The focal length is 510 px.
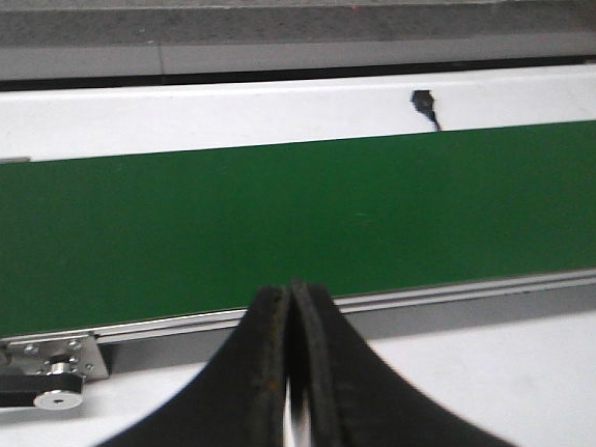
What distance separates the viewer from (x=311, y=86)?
1.946 ft

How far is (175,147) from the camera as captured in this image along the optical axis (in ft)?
1.671

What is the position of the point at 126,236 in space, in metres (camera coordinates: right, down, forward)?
(-0.120, 0.009, 0.355)

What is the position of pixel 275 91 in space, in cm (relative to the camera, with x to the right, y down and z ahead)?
(-2.6, -15.2, 58.0)

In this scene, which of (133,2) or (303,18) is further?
(303,18)

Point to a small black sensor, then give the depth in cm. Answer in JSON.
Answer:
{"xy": [425, 103], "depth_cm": 58.2}

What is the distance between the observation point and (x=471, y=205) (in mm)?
400

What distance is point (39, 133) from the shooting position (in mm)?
503

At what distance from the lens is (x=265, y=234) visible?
0.367 m

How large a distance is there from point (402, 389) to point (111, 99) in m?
0.543

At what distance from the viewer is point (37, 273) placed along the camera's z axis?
0.331 meters

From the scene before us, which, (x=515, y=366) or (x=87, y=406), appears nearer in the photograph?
(x=87, y=406)

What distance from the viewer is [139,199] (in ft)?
1.233

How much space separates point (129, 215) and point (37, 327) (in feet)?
0.314

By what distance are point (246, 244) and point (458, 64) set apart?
423mm

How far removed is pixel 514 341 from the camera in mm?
413

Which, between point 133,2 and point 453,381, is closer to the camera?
point 453,381

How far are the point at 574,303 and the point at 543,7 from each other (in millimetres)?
343
